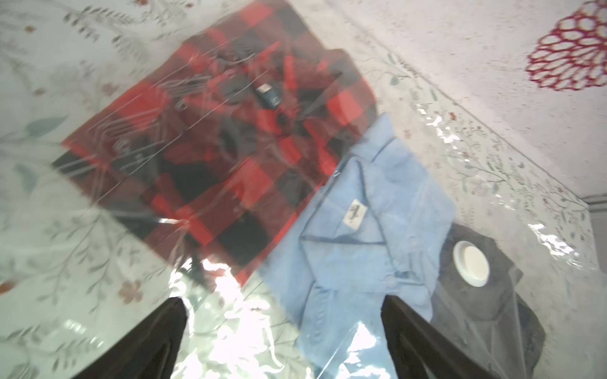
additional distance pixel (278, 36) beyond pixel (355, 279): 41 millimeters
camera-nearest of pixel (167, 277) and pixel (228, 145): pixel (167, 277)
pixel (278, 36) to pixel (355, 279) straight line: 308 millimeters
